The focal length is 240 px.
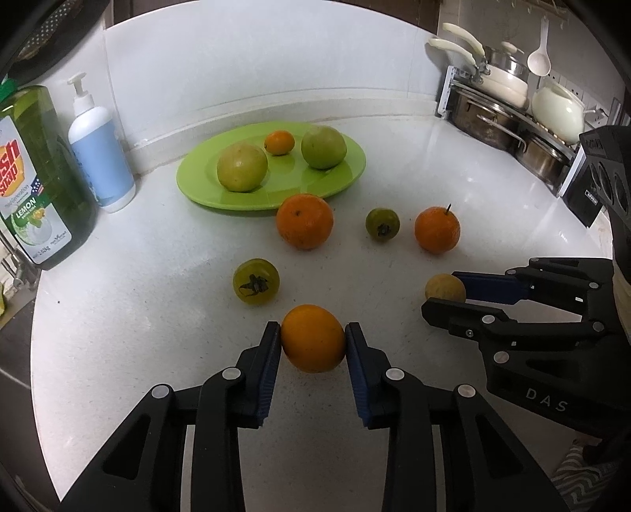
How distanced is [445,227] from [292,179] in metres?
0.159

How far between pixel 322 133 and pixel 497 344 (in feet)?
0.786

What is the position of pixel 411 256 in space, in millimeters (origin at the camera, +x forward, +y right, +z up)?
(189, 81, 10)

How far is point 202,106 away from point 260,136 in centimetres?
10.6

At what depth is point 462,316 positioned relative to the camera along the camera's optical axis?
0.366ft

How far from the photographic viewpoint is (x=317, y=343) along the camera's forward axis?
0.341 ft

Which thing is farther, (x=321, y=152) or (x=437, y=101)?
(x=437, y=101)

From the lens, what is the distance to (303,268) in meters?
0.178

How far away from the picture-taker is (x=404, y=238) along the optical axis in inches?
7.93

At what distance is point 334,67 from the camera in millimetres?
324

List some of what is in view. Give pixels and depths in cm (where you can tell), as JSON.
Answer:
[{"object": "green dish soap bottle", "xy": [35, 177]}, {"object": "smooth orange", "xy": [313, 347], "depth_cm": 10.3}, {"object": "blue pump bottle", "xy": [100, 157]}, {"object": "green plate", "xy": [347, 173], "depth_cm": 23.4}]

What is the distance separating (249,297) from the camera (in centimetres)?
14.2

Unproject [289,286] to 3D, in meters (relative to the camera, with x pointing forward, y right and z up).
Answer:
(0.168, -0.016, -0.013)

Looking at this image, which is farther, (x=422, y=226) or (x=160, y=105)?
(x=160, y=105)

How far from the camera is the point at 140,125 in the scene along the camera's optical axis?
0.765ft

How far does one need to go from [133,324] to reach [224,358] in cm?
8.2

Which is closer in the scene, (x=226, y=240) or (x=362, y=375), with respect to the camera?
(x=362, y=375)

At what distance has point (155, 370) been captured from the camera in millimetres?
123
